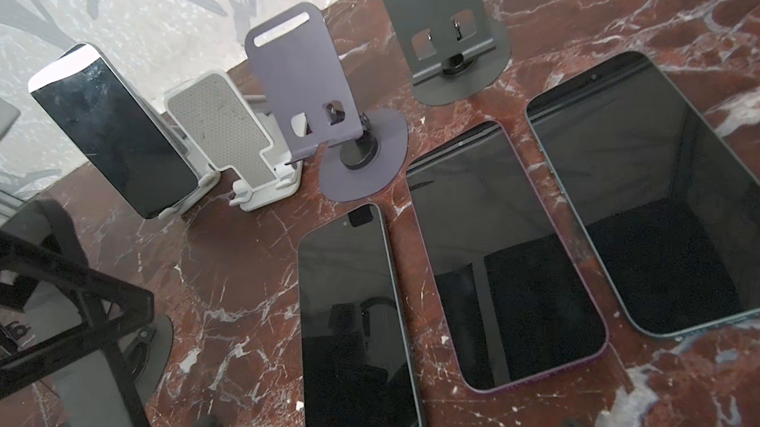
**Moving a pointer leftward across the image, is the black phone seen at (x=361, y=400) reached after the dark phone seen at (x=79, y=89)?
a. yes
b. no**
b

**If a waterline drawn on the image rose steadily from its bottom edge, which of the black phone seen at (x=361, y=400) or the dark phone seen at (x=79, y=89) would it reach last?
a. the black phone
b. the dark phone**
b

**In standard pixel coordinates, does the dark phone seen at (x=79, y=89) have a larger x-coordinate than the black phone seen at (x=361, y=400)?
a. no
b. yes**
a

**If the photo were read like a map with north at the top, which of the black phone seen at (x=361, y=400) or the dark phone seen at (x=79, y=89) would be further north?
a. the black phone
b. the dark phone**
b

